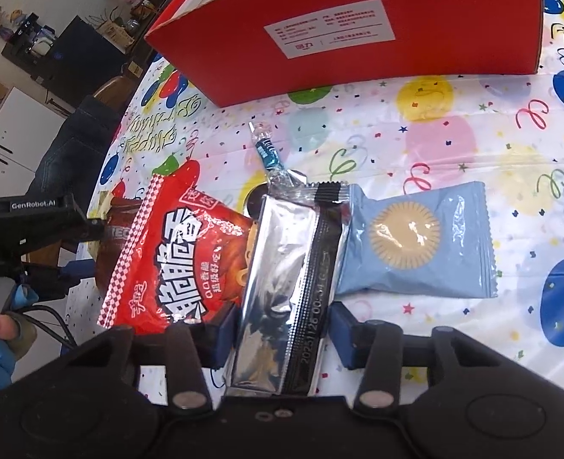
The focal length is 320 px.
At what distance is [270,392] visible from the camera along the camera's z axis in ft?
0.419

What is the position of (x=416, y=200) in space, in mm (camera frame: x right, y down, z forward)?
(71, -15, 157)

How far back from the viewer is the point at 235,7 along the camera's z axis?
16.6 cm

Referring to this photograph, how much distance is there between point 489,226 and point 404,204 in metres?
0.049

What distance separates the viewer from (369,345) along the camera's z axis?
3.74 inches

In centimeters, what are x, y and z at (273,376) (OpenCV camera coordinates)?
(-0.4, 6.5, 13.1)

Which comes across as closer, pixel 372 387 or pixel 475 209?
pixel 372 387

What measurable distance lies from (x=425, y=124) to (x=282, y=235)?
0.117 m

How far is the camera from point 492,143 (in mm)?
152

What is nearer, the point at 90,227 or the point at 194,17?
the point at 194,17

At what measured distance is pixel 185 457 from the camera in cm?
4.0

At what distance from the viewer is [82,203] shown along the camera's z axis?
51.6cm

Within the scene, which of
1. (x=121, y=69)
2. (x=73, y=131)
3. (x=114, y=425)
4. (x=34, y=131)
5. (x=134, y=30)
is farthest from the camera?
(x=134, y=30)

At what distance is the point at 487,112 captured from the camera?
0.159 metres

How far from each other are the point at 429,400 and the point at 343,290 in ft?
0.351

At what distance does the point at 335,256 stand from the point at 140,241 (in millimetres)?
114

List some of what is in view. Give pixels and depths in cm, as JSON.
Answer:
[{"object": "silver packet", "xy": [287, 285], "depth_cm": 15.0}, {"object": "balloon tablecloth", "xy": [483, 149], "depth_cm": 15.4}, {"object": "small blue wrapped candy", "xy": [268, 153], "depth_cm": 21.8}, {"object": "open red box", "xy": [355, 25], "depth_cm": 16.5}, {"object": "red snack bag", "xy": [180, 255], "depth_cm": 17.1}, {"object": "light blue biscuit packet", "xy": [415, 243], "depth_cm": 14.6}]

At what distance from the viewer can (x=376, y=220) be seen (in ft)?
0.517
